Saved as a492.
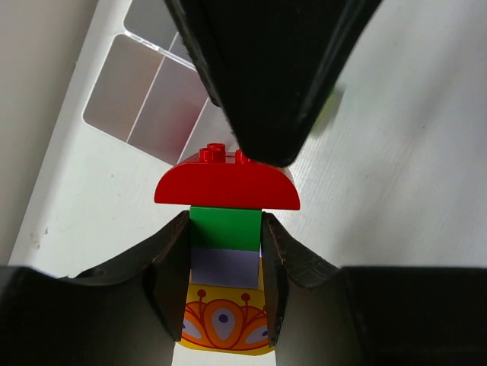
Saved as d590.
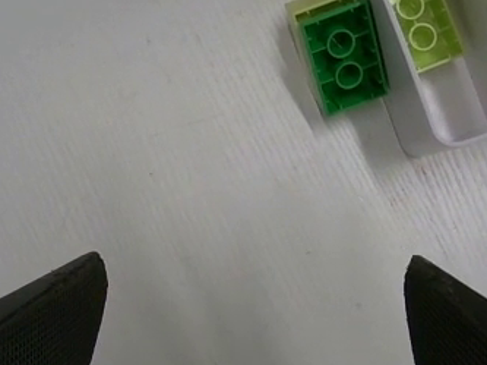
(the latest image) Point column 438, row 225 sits 293 millimeters from the camera.
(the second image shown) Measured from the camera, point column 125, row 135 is 308 millimeters away.
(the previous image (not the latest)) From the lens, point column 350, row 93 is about 321 millimeters away.
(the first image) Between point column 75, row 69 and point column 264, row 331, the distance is 543 millimeters.
